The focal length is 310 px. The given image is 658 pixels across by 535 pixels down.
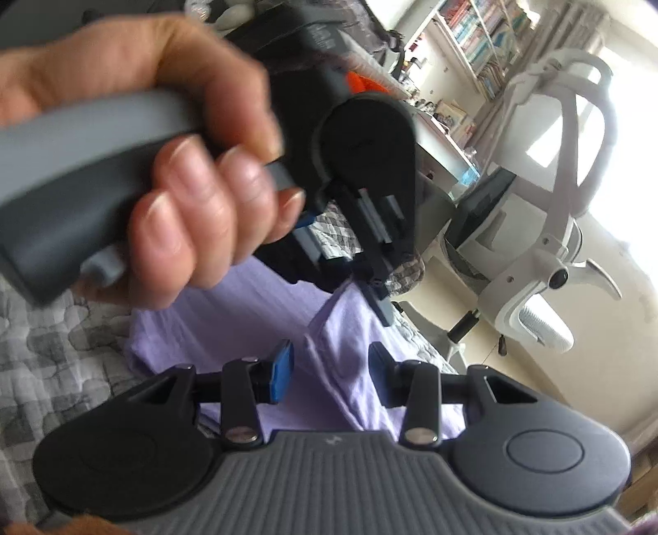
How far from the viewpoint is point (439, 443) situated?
0.053m

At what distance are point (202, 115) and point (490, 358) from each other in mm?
1790

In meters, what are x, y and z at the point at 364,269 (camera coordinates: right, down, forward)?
(0.020, -0.002, 0.175)

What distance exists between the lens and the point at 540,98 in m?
0.534

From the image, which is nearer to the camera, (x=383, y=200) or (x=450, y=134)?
(x=383, y=200)

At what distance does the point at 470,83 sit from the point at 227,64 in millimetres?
2167

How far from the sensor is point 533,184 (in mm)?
597

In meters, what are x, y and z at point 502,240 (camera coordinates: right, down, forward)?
(0.439, -0.082, 0.693)

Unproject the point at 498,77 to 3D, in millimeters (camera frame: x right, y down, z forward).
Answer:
(1112, -1299, 1494)

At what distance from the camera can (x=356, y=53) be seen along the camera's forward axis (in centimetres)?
48.7

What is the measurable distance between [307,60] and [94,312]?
6.18 inches

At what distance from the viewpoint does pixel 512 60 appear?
1454 mm

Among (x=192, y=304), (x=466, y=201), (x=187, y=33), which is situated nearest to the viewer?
(x=187, y=33)

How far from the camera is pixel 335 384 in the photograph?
0.469ft

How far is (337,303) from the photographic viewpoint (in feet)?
0.537

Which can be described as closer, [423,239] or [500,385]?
[500,385]

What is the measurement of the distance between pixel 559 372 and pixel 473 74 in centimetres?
198.0

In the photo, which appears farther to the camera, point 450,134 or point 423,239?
point 450,134

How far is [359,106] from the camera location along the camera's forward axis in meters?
0.107

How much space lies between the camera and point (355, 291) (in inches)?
6.97

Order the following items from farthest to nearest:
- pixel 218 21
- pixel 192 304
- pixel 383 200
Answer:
pixel 218 21
pixel 192 304
pixel 383 200

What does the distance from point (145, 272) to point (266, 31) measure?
0.291ft

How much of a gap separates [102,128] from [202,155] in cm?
2.5
